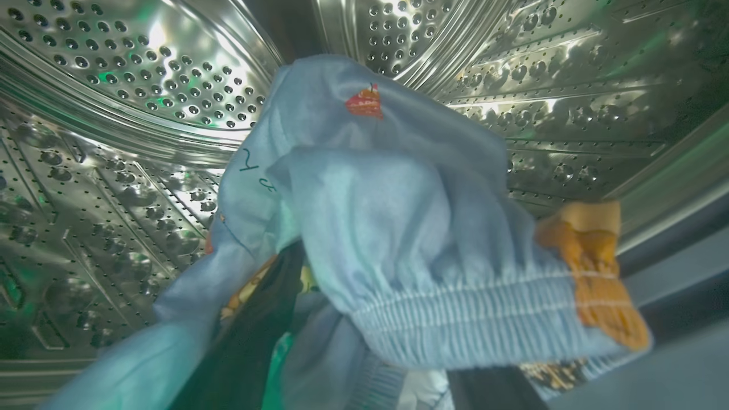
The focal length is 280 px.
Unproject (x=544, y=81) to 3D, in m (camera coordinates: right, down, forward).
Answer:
(0.147, -0.113, 0.221)

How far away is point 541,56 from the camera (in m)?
0.223

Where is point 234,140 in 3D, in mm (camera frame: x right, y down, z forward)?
(-133, -82, 287)

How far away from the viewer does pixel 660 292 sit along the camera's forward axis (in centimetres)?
8.7

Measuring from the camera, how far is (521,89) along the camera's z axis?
0.236 metres

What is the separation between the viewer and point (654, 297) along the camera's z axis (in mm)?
89

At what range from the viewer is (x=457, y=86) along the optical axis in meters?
0.275

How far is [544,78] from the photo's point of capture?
22.1cm

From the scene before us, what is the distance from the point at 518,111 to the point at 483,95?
0.139ft

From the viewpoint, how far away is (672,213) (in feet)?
0.287

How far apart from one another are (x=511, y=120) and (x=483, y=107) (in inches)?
1.31

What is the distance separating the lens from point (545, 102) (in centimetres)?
21.8

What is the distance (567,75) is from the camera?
0.672ft

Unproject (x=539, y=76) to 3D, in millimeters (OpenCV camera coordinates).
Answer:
(146, -119, 225)
